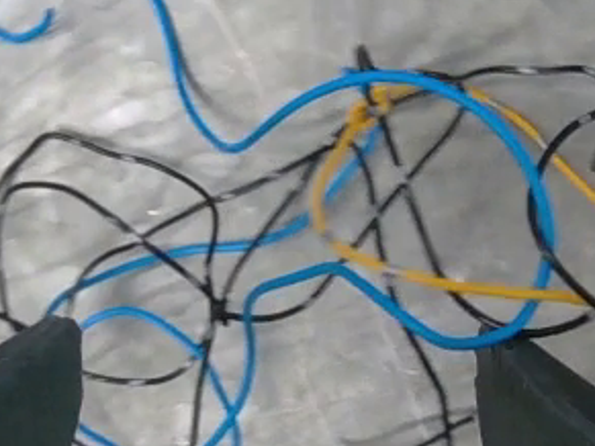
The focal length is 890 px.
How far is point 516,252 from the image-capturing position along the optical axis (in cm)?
19.1

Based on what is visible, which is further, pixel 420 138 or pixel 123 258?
pixel 123 258

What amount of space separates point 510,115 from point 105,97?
9.3 centimetres

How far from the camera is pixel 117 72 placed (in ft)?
0.68

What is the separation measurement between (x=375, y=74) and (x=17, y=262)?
10.4 centimetres

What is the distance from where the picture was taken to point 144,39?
0.665 feet

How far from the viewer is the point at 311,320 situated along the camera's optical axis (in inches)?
8.18

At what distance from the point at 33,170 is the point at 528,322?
123 millimetres

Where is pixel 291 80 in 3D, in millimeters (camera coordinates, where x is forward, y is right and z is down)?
(196, -1, -31)

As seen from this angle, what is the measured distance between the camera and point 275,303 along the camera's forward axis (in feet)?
0.69

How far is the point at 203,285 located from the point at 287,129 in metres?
0.04

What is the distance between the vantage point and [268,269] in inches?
8.18

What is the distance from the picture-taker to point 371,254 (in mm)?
200

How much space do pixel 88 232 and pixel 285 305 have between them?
0.171 ft

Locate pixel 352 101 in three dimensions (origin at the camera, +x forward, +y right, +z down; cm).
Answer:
(19.3, 1.2, -2.6)

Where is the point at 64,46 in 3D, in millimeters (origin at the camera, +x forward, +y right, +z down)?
(208, -55, -41)

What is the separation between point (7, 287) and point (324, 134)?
9.4cm

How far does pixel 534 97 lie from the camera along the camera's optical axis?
0.600 feet

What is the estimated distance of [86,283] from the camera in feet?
0.73
